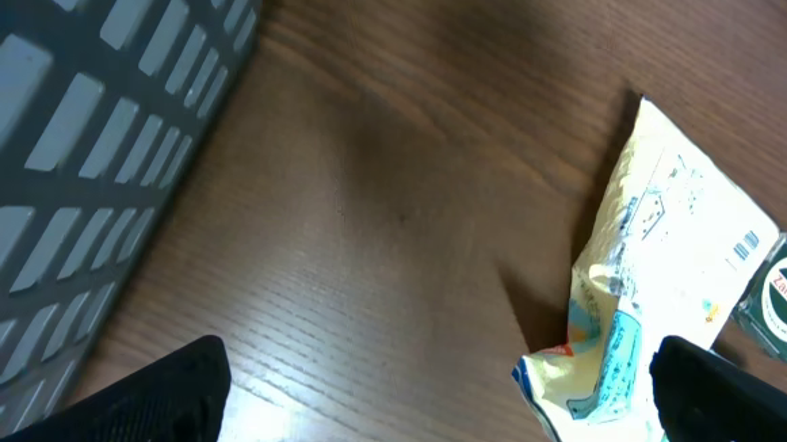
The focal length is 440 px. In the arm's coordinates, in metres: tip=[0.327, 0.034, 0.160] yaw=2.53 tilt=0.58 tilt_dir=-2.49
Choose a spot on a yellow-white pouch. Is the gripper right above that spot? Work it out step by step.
Yellow-white pouch: pixel (684, 233)
Where the gripper would land: (378, 288)
Offset right in the picture ≈ 0.167 m
Offset up in the picture ≈ 0.033 m
Picture right, in the arm's axes = (cos(yaw), sin(yaw)) = (cos(2.53), sin(2.53)) = (-0.819, 0.574)
Picture up, in the arm's axes = (-sin(yaw), cos(yaw)) = (-0.574, -0.819)
Move = offset right × picture right + offset up × picture up = 0.167 × (-0.819, 0.574) + 0.033 × (-0.574, -0.819) = (-0.156, 0.069) m
Goal = tip + move = (0.327, 0.034) + (-0.156, 0.069) = (0.171, 0.103) m
Length of the move = √((-0.156)² + 0.069²) = 0.171 m
Lined up (within 0.02 m)? 0.171 ≥ 0.02, so no
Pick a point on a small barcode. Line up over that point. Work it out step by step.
Small barcode: pixel (745, 247)
Where the gripper would land: (378, 288)
Offset right in the picture ≈ 0.216 m
Offset up in the picture ≈ 0.026 m
Picture right, in the arm's axes = (cos(yaw), sin(yaw)) = (cos(2.53), sin(2.53)) = (-0.819, 0.574)
Picture up, in the arm's axes = (-sin(yaw), cos(yaw)) = (-0.574, -0.819)
Move = offset right × picture right + offset up × picture up = 0.216 × (-0.819, 0.574) + 0.026 × (-0.574, -0.819) = (-0.192, 0.103) m
Goal = tip + move = (0.327, 0.034) + (-0.192, 0.103) = (0.135, 0.137) m
Length of the move = √((-0.192)² + 0.103²) = 0.218 m
Lined up before the move (within 0.02 m)? 0.218 ≥ 0.02, so no
